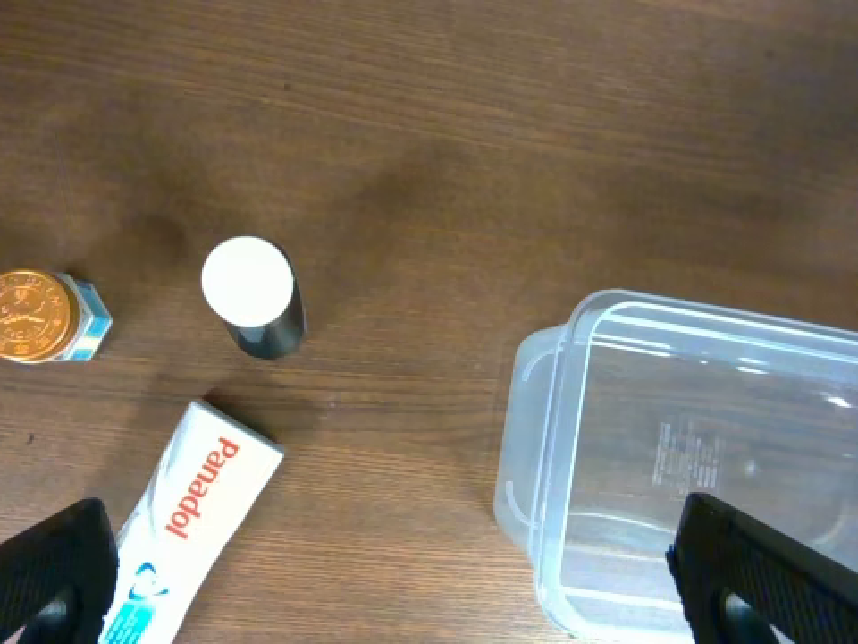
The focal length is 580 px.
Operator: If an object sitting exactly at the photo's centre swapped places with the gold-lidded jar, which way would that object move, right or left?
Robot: left
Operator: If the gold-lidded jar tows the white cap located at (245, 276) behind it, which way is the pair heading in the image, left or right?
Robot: left
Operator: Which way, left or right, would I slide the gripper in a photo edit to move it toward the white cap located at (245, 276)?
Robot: left
